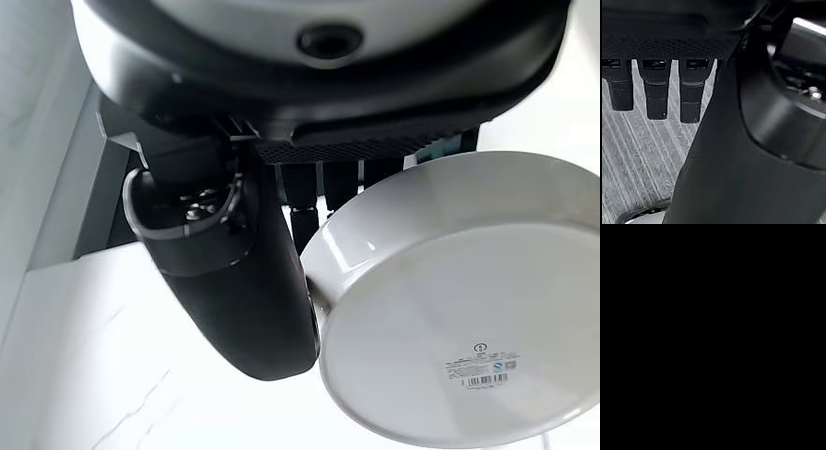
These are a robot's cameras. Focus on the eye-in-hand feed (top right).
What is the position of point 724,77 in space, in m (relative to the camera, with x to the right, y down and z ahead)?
(0.002, -0.009, 0.072)

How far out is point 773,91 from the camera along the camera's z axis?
6.1 centimetres

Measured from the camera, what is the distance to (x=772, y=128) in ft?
0.20

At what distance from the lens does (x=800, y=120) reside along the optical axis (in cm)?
6.0

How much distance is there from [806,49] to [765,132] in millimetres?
19

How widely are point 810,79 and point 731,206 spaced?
3.8cm

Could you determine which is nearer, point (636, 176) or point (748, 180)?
point (748, 180)

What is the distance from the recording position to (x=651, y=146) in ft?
1.93

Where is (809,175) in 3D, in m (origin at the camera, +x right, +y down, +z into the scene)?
(0.021, 0.014, 0.066)

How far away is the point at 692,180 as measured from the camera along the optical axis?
85mm

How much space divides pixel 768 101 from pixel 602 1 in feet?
0.13

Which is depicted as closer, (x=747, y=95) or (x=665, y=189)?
(x=747, y=95)

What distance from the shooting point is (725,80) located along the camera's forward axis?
71 millimetres

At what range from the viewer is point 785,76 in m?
0.06

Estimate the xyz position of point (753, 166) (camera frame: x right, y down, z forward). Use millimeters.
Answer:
(9, 13, 68)

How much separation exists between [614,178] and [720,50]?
537mm

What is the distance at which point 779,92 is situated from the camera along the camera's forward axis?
0.06m

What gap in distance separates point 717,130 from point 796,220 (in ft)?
0.10

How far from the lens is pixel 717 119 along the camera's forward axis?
0.239 ft

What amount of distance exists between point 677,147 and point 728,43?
540 millimetres
